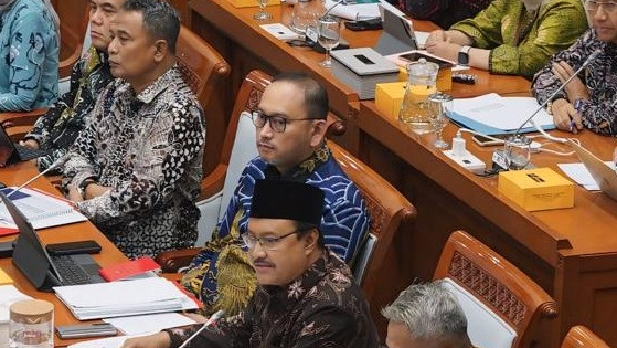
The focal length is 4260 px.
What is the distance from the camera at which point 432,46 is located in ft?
42.5

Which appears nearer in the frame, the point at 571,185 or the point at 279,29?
the point at 571,185

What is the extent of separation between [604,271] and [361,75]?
2043mm

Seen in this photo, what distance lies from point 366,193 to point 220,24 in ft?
11.2

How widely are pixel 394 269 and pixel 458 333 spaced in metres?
3.73

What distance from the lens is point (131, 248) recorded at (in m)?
11.8

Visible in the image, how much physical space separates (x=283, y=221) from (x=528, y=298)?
614mm

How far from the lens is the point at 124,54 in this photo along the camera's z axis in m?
11.6

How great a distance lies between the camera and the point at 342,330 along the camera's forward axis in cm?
908

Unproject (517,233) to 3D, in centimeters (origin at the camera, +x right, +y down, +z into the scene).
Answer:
(53, 15, 1074)

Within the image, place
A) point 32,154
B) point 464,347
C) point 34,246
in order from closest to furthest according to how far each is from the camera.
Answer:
point 464,347, point 34,246, point 32,154

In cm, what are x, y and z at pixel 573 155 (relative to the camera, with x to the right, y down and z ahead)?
(72, -5, 1158)

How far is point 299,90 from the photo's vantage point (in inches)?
413

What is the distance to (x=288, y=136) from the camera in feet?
34.5

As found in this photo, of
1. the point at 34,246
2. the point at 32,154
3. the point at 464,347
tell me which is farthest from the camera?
the point at 32,154

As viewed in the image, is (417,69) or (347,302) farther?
(417,69)

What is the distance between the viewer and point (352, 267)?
34.3 ft

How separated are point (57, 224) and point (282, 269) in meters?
1.90

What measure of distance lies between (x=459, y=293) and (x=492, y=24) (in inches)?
140

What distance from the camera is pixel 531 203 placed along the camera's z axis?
35.4 feet

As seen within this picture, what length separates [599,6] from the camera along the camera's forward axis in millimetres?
11857

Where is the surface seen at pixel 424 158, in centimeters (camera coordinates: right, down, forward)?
(32, -4, 1164)

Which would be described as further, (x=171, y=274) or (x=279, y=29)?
(x=279, y=29)
